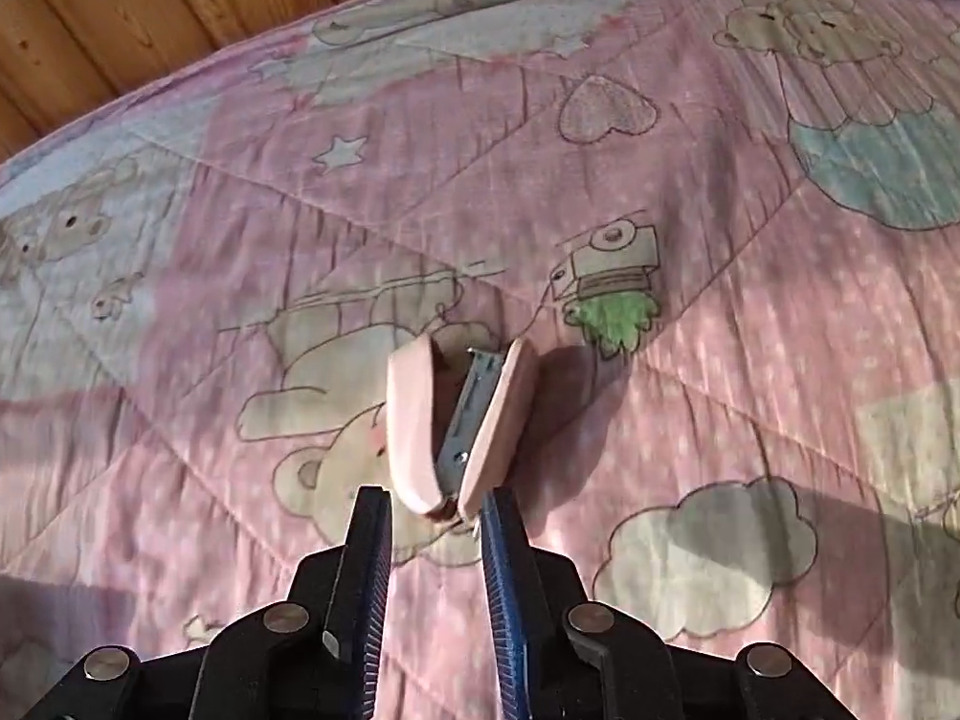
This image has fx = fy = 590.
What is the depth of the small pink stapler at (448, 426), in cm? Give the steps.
Physical size: about 4.1 cm
Endpoints: (385, 423), (520, 431)
Size in the image = sqrt((520 - 385)^2 + (431 - 423)^2) = 135 px
Depth = focal length * physical size / size in the image = 590 * 4.1 / 135 = 17.9 cm
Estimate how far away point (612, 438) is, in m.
0.176
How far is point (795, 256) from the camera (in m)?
0.185
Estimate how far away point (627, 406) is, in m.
0.180
